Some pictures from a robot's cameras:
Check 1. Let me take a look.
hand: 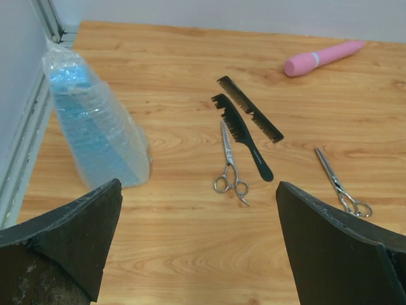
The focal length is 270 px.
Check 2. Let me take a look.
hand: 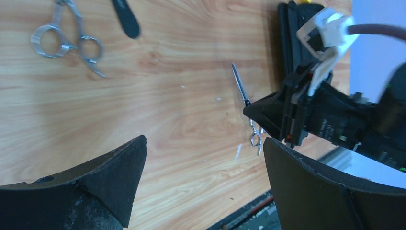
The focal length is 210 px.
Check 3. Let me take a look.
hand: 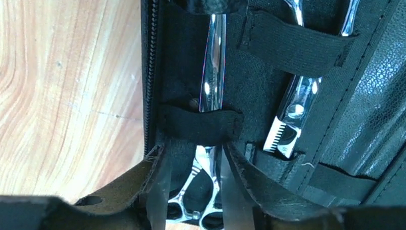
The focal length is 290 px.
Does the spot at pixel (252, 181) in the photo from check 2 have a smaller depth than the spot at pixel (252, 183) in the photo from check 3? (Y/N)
N
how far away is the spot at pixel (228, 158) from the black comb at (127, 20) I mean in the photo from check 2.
257 mm
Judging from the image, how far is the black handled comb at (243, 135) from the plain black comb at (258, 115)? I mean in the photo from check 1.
60 mm
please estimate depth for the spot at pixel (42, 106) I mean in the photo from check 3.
155 mm
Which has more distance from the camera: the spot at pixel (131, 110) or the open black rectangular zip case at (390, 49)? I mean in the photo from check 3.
the spot at pixel (131, 110)
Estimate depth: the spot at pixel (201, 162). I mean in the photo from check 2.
326 mm
